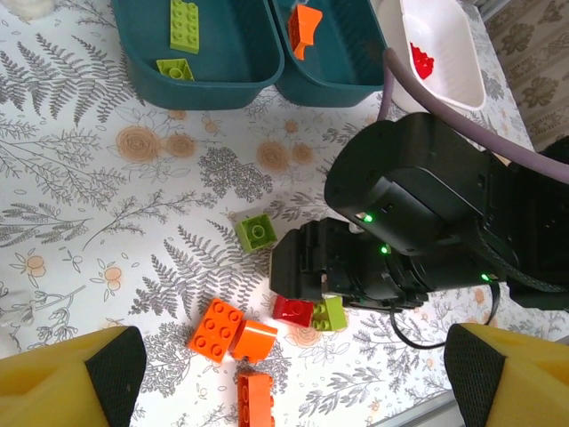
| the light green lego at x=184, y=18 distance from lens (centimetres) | 39.8 |
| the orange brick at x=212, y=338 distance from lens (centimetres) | 30.1 |
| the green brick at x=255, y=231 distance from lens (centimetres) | 35.6 |
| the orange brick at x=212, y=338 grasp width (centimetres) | 3.1 |
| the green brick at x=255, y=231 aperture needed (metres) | 0.036 |
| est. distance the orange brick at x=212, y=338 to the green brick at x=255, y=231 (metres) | 0.111 |
